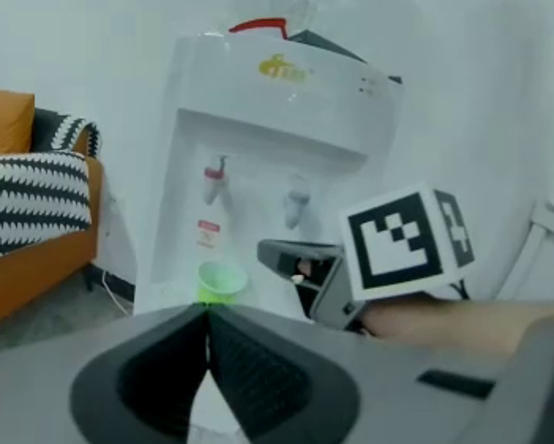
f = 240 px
Depth of the spot at pixel (417, 204) from the viewer? [millimeters] Answer in a sentence.
The photo places the spot at pixel (417, 204) at a depth of 142 millimetres.
Would you say the spot at pixel (122, 193) is behind the spot at pixel (127, 76), depth-wise, from the camera's view?
Yes
Can you tell me whether the spot at pixel (368, 43) or the spot at pixel (177, 92) is closer to the camera? Answer in a sentence.
Between the spot at pixel (177, 92) and the spot at pixel (368, 43), the nearer to the camera turns out to be the spot at pixel (177, 92).
